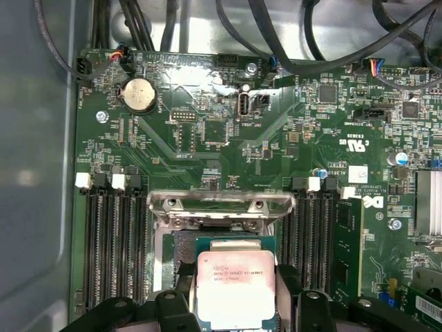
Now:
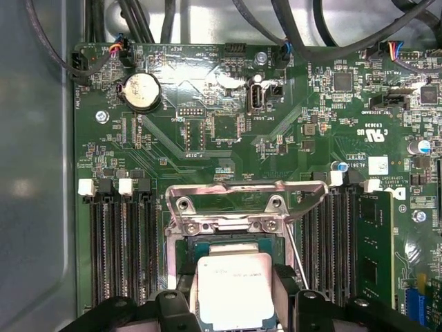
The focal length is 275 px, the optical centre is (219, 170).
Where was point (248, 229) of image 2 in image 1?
[231, 227]
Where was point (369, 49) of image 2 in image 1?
[354, 64]
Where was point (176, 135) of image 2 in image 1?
[169, 137]
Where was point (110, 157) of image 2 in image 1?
[108, 154]
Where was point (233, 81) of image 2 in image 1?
[224, 89]
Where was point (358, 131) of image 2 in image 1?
[340, 140]
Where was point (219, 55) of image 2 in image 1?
[213, 64]
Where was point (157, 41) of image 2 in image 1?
[157, 48]
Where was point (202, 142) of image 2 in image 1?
[193, 144]
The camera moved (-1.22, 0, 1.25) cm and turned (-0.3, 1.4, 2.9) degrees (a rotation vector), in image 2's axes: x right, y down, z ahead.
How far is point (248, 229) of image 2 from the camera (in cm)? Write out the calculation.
Match in image 1: (231, 227)
Lens distortion: small
With the camera's turn undone = (231, 227) rotated by (0.3, -1.4, -2.9) degrees = (227, 225)
Disparity in x = 227 - 248 = -21 px
Pixels from centre = 227 - 219 = 8 px
Depth = (focal length * move right - pixels from centre * move ahead) / disparity = (275 * (-1.22) - 8 * 1.25) / (-21) = (-335.5 - 10) / (-21) = -345.5 / (-21) = 16.5 cm
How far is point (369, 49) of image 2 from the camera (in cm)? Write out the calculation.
Match in image 1: (354, 64)
Lens distortion: small
With the camera's turn undone = (354, 64) rotated by (0.3, -1.4, -2.9) degrees = (341, 57)
Disparity in x = 341 - 369 = -28 px
Pixels from centre = 341 - 219 = 122 px
Depth = (focal length * move right - pixels from centre * move ahead) / disparity = (275 * (-1.22) - 122 * 1.25) / (-28) = (-335.5 - 152.5) / (-28) = -488 / (-28) = 17.4 cm
